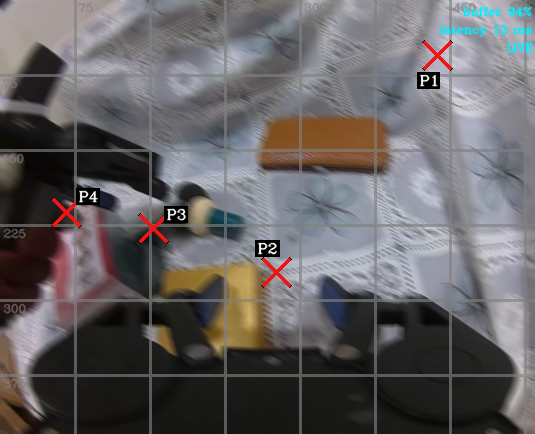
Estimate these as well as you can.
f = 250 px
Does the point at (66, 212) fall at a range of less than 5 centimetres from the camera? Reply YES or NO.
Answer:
NO
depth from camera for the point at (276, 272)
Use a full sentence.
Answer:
The camera is separated from the point at (276, 272) by 22.1 centimetres.
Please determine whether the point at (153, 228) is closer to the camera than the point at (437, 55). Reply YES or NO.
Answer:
NO
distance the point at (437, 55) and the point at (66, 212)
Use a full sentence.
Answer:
Going straight from the point at (437, 55) to the point at (66, 212) covers 36.6 centimetres.
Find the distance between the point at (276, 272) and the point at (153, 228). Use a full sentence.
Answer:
Measured point to point, the point at (276, 272) and the point at (153, 228) are 16.8 centimetres apart.
